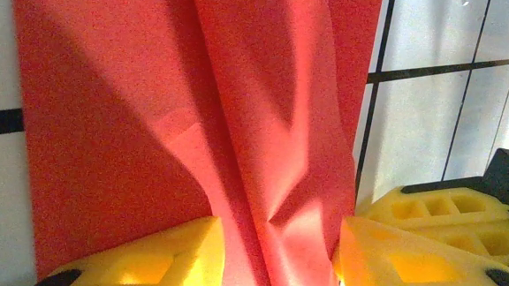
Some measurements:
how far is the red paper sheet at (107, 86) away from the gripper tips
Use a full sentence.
The distance separating the red paper sheet at (107, 86) from the fingertips is 2 in.
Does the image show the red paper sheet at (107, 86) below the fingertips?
No.
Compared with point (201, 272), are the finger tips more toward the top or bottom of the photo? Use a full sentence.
The finger tips are nearer the top of the photo than point (201, 272).
